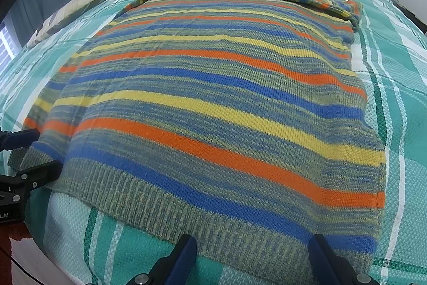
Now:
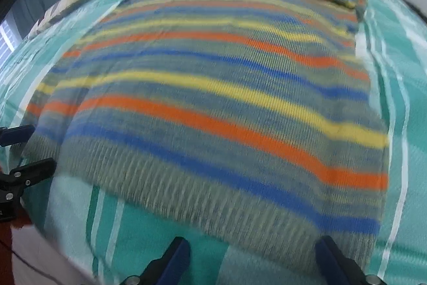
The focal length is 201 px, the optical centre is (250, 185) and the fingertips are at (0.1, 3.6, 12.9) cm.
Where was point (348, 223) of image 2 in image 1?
[343, 241]
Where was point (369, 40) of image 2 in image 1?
[364, 51]
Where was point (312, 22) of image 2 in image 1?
[307, 35]
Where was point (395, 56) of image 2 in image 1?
[392, 66]
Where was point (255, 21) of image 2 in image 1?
[249, 36]
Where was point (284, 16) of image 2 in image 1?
[278, 29]
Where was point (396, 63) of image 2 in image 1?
[393, 73]
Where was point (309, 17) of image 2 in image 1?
[304, 30]
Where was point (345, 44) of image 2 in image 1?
[341, 56]
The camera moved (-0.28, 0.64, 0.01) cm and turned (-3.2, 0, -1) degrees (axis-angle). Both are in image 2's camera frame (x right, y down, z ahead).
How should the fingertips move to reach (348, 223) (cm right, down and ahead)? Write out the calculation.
Same point in image 1: (343, 241)
Lens distortion: too large to triangulate
Estimated depth ≈ 9.6 cm
Right of the camera ≈ 5.2 cm
Down from the camera ≈ 2.0 cm
From the fingertips = (right, down, depth) − fingertips = (5.2, 2.0, 9.6) − (0.1, 3.6, 12.9) = (5.1, -1.6, -3.3) cm
Between the fingers? no
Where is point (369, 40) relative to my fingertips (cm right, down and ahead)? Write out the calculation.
Same point in image 1: (364, 51)
Lens distortion: too large to triangulate
Estimated depth ≈ 16.4 cm
Right of the camera ≈ 14.6 cm
Down from the camera ≈ -17.7 cm
From the fingertips = (right, down, depth) − fingertips = (14.6, -17.7, 16.4) − (0.1, 3.6, 12.9) = (14.5, -21.3, 3.5) cm
Between the fingers? no
